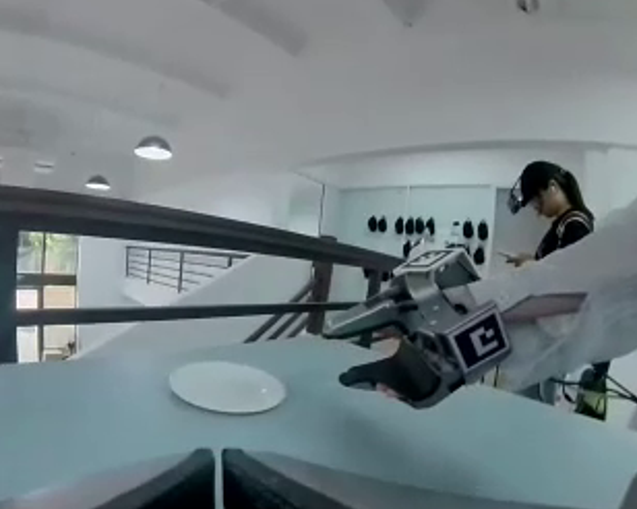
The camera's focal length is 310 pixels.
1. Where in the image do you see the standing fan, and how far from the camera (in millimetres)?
I don't see the standing fan anywhere in the frame.
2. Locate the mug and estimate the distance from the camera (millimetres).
This image doesn't seem to have a mug in it.
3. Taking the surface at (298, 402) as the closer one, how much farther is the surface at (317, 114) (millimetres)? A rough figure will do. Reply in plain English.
The front-to-back separation from the surface at (298, 402) back to the surface at (317, 114) is 3452mm.
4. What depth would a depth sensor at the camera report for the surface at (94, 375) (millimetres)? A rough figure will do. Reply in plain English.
From where the picture was taken, the surface at (94, 375) is about 316mm away.
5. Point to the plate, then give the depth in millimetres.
(226, 385), 386mm
